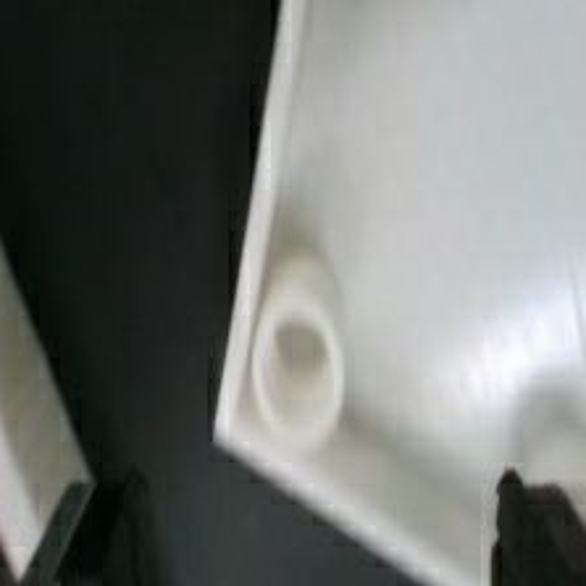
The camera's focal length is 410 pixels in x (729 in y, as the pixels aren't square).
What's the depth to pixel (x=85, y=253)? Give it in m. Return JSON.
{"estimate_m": 0.189}
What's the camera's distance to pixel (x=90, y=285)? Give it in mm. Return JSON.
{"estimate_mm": 192}
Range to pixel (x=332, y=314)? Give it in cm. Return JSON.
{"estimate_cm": 16.0}
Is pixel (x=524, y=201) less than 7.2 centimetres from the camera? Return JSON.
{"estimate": false}
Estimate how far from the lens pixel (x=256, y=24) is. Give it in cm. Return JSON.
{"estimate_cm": 16.2}
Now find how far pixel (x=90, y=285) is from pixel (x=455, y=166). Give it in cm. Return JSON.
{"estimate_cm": 16.2}
